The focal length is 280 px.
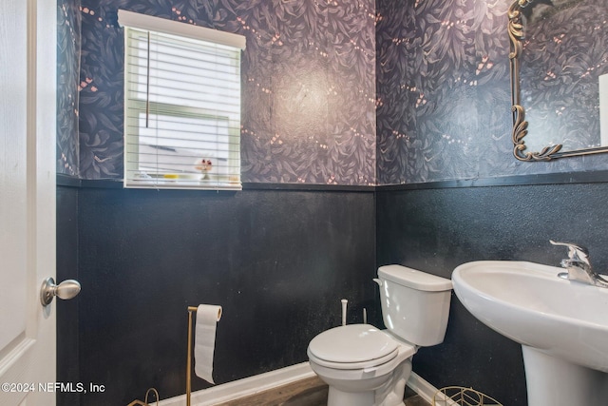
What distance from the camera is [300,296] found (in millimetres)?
1804

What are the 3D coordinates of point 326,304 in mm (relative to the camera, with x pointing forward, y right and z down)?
(1875, 150, 682)

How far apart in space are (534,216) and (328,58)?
1475mm

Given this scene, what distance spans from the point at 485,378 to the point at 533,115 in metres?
1.21

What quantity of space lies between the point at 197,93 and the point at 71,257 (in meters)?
1.02

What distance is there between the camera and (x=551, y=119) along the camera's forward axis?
110 cm

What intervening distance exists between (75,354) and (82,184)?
0.79 m

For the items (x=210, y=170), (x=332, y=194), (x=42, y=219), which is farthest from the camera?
(x=332, y=194)

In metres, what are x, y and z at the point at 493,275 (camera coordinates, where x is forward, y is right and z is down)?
(1.09, 0.74, 0.28)

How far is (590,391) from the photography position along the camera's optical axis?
860 millimetres

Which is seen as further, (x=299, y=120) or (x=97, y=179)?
(x=299, y=120)

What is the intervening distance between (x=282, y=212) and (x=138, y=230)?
0.79m

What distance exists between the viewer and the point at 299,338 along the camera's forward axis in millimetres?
1812

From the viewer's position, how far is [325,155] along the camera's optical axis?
1872 mm

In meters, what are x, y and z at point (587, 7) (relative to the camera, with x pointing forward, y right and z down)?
(1.01, 1.03, -0.71)

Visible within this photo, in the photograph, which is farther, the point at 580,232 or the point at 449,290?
the point at 449,290

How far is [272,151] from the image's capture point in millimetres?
1726

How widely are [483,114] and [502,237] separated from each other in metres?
0.59

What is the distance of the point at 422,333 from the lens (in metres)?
1.43

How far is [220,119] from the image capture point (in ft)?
5.33

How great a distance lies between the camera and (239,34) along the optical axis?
1633 millimetres

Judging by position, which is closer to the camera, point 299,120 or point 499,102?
point 499,102

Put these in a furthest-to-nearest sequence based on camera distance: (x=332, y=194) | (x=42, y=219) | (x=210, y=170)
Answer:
(x=332, y=194), (x=210, y=170), (x=42, y=219)
